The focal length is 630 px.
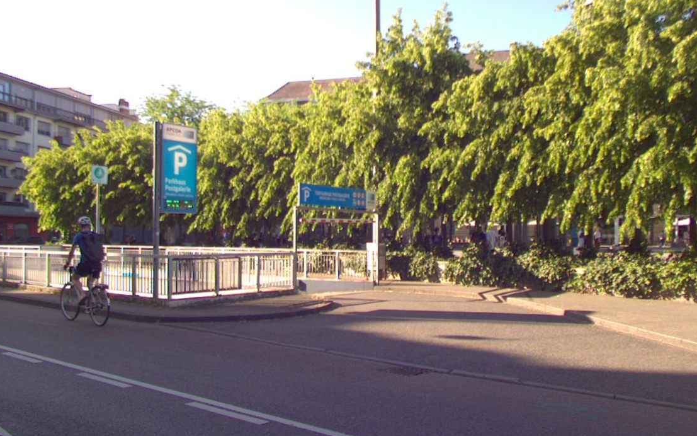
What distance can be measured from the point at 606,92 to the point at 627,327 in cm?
518

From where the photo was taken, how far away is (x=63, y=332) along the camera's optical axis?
10.2 meters

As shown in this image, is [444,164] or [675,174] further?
[444,164]

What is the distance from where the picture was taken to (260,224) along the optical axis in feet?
92.6

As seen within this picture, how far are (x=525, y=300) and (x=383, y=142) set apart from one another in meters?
7.35

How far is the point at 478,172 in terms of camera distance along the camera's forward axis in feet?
55.6

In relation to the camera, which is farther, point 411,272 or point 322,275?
point 322,275

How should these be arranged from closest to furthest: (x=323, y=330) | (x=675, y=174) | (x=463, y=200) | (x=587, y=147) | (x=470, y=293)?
(x=323, y=330)
(x=675, y=174)
(x=587, y=147)
(x=470, y=293)
(x=463, y=200)

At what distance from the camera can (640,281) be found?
14.5 m

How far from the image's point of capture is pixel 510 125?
16321 mm

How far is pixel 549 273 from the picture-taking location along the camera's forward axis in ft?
54.0

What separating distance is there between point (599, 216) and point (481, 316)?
16.4 ft

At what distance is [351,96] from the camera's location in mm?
22587

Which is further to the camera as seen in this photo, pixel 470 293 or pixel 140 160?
pixel 140 160

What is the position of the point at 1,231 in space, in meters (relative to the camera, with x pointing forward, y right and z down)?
(64.75, -36.75, 1.40)

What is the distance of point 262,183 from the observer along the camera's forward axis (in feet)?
88.0

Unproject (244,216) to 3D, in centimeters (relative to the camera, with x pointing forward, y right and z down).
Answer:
(2771, -462, -6)

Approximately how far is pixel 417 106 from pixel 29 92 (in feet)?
204

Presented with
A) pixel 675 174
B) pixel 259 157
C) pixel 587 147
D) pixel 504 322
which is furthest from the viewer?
pixel 259 157

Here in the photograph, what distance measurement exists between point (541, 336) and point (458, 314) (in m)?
2.80

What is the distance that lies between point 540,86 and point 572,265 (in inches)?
178

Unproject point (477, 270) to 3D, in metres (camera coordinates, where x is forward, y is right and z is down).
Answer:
(18.12, 3.66, 1.46)

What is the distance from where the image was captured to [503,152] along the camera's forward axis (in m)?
17.1
